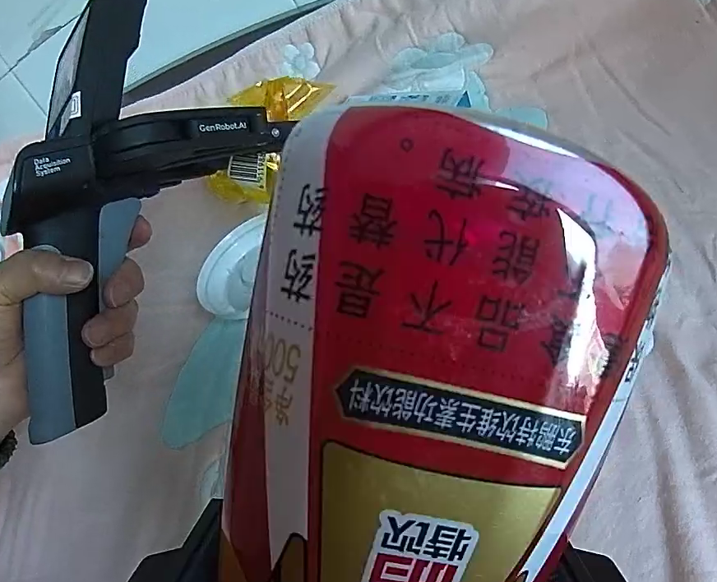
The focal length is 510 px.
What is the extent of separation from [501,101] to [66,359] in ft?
1.25

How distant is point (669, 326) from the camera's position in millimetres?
228

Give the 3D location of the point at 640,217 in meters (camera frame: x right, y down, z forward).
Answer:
(0.039, -0.012, 0.062)

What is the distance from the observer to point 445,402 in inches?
2.46

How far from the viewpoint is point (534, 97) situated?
15.55 inches

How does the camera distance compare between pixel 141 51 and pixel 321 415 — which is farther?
pixel 141 51

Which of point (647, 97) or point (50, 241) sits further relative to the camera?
point (647, 97)

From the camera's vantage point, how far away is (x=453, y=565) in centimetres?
6.5

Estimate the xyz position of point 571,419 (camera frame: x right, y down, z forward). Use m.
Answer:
(0.029, 0.017, 0.063)

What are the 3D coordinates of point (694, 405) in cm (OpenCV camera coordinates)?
(16.0, 4.8, 19.8)

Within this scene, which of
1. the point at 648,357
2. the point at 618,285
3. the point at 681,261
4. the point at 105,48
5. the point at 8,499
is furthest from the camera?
the point at 8,499

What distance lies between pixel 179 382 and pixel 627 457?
278mm

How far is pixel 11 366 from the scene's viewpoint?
201mm

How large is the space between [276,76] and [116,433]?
336 millimetres

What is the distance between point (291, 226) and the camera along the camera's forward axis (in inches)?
2.66

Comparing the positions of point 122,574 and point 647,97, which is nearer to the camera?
point 122,574

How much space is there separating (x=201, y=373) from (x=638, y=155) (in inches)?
13.38

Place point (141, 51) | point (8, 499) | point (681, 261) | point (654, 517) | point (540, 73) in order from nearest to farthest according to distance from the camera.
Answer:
1. point (654, 517)
2. point (681, 261)
3. point (8, 499)
4. point (540, 73)
5. point (141, 51)

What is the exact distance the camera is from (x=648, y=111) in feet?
1.11

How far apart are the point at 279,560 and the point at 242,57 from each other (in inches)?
18.22

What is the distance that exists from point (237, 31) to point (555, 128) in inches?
12.19

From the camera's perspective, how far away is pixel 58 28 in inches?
16.61

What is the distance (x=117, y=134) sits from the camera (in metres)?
0.19
